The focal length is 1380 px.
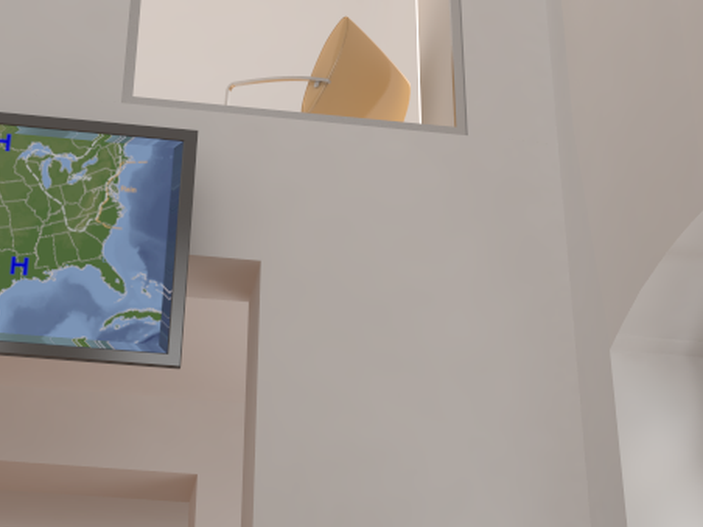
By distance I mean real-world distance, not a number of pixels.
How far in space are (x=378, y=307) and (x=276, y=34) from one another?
1.20m

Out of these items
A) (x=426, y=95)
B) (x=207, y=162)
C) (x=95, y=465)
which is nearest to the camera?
(x=207, y=162)

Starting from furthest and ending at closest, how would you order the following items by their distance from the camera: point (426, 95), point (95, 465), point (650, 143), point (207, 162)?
point (95, 465)
point (426, 95)
point (207, 162)
point (650, 143)

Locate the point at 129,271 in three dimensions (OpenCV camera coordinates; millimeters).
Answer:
(-741, 26, 4569)

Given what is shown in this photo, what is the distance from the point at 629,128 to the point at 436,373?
1.04 meters

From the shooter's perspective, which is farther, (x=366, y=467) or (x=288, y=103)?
(x=288, y=103)

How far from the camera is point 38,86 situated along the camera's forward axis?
498cm

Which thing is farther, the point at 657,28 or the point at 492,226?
the point at 492,226

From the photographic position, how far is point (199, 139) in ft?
16.4

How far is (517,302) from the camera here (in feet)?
16.3

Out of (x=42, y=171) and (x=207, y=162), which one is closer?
(x=42, y=171)

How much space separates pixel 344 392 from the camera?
4675 mm

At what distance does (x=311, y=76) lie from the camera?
5.25 metres

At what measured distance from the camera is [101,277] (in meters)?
4.55

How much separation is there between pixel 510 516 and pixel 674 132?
1.36 m

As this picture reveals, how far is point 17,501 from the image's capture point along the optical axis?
880 cm

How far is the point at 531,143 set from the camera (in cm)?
527

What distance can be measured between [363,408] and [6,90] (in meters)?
1.73

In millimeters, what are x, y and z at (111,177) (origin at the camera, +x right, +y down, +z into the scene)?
(-814, -289, 4619)

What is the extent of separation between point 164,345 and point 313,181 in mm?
887

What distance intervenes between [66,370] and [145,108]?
2.21 meters

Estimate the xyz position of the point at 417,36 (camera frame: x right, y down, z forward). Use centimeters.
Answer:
(26, -89, 543)

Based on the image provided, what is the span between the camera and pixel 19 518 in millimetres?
9149
